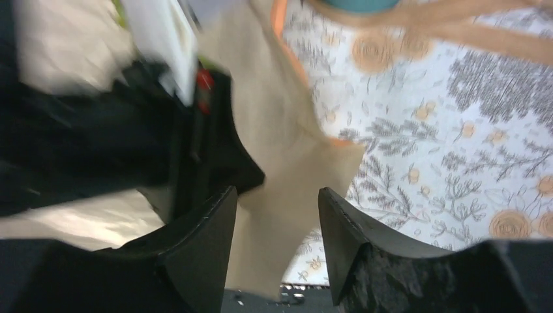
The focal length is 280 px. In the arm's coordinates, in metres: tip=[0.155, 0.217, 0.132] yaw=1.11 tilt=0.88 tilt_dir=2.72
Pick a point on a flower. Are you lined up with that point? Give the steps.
Flower: pixel (509, 224)
Going straight down, the gripper lands at: (285, 178)
Offset right in the image ≈ 0.217 m
Offset up in the image ≈ -0.046 m
Image right, in the arm's axes = (cos(yaw), sin(yaw)) = (cos(1.11), sin(1.11)) = (0.445, 0.896)
Image up, in the arm's axes = (-sin(yaw), cos(yaw)) = (-0.896, 0.445)
Move = offset right × image right + offset up × image up = 0.217 × (0.445, 0.896) + (-0.046) × (-0.896, 0.445) = (0.138, 0.174) m
Goal = tip + move = (0.155, 0.217) + (0.138, 0.174) = (0.293, 0.391) m
Length of the move = √(0.138² + 0.174²) = 0.222 m
Lined up (within 0.02 m)? 0.222 ≥ 0.02, so no
